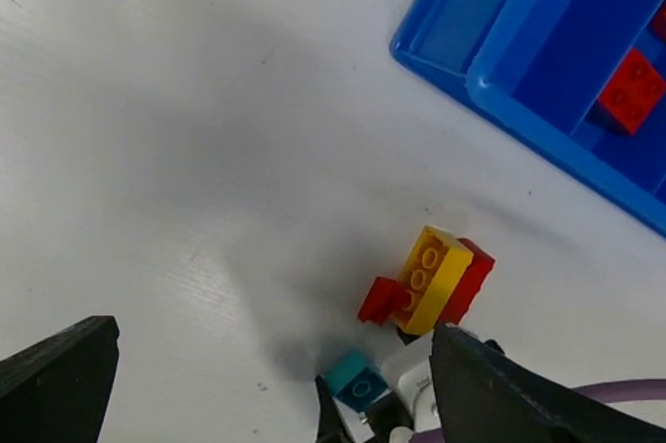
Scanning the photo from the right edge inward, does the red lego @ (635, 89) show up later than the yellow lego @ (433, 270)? no
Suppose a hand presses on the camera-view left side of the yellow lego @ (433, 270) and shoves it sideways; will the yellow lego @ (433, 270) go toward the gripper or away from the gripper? away from the gripper
